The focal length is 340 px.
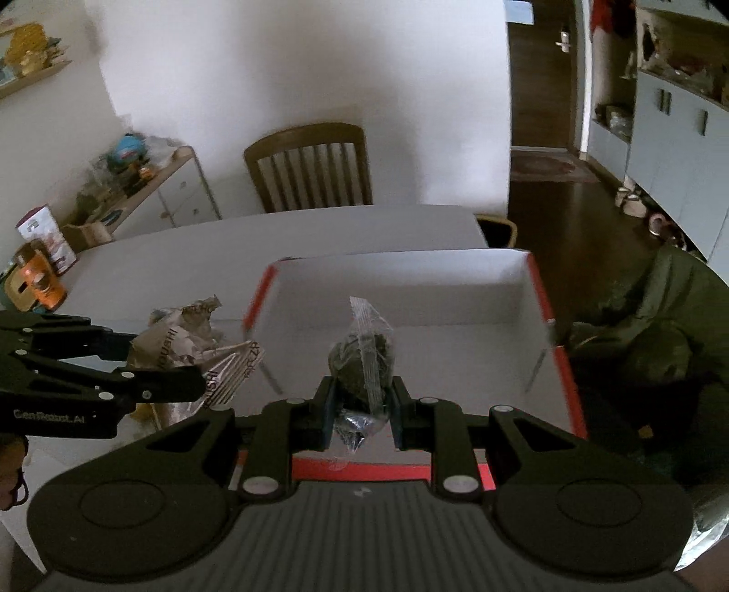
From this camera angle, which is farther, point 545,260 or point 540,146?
point 540,146

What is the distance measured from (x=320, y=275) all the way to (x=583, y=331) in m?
0.602

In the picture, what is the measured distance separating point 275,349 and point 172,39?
51.45 inches

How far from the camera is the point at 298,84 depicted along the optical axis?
100.7 centimetres

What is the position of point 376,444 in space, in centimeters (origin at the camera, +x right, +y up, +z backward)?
(1.4, -13.5, -30.5)

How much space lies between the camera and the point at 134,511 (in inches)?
1.58

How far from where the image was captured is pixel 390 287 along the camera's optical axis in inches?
14.12

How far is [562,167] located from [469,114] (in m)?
1.662

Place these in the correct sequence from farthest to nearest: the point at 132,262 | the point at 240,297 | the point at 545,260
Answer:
the point at 545,260, the point at 132,262, the point at 240,297

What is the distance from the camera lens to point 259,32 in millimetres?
857

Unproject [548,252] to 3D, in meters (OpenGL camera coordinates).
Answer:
(0.979, 0.262, -1.571)

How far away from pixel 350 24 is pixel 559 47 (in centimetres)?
208.4

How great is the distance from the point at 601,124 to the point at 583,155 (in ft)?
1.240

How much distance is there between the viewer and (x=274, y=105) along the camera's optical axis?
3.513 feet

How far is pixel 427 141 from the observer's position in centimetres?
113.8

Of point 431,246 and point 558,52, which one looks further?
point 558,52

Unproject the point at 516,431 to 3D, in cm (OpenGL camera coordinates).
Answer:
(3.8, -3.1, -7.2)

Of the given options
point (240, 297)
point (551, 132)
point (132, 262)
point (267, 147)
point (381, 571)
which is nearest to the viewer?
point (381, 571)

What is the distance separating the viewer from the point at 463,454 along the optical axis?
2.59 inches

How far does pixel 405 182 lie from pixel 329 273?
102.6cm

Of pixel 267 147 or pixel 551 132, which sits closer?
pixel 267 147

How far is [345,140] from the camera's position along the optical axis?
3.429ft

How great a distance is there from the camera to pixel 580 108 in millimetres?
1999
